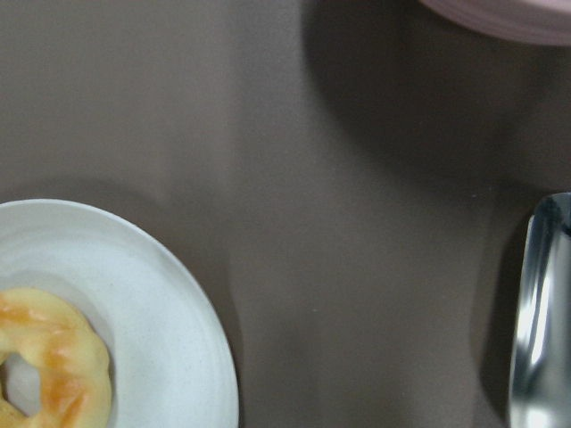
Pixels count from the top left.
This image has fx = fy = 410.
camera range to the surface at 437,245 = 212 mm
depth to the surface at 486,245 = 209 mm
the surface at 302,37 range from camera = 221 mm
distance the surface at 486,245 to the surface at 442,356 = 61 mm
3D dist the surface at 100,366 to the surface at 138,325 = 28 mm
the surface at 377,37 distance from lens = 216 mm
